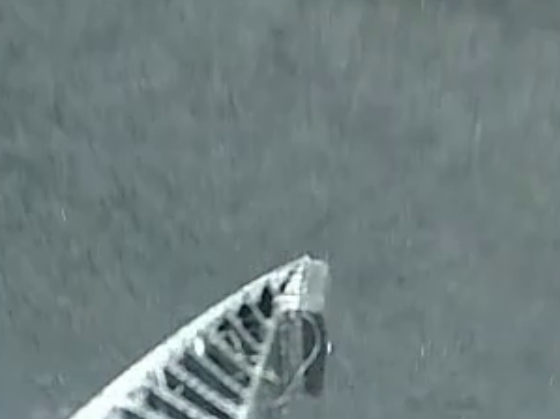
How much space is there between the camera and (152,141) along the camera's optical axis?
24.1 cm

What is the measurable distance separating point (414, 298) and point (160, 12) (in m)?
0.12

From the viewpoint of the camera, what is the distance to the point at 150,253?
0.23m

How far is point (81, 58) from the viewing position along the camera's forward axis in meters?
0.25

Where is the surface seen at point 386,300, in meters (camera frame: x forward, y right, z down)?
(0.219, 0.027, 0.023)

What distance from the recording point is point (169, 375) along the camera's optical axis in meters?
0.10

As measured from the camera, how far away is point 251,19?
254 mm

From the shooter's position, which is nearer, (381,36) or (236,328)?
(236,328)

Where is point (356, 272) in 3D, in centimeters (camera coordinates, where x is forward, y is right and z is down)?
(22.3, 2.0, 1.6)

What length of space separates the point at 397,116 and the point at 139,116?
2.88 inches

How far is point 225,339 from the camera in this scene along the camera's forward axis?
11.0cm

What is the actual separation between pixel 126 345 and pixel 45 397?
0.02m

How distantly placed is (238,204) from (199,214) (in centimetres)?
1.1

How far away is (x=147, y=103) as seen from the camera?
0.806ft

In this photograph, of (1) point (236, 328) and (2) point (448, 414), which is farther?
(2) point (448, 414)

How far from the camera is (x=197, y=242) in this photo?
0.23 metres

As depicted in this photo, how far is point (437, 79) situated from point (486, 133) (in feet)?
0.07

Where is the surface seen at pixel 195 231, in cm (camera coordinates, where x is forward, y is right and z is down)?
(23.0, -2.2, 0.6)

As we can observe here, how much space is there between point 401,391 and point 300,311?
10.4 cm

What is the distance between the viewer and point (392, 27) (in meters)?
0.25
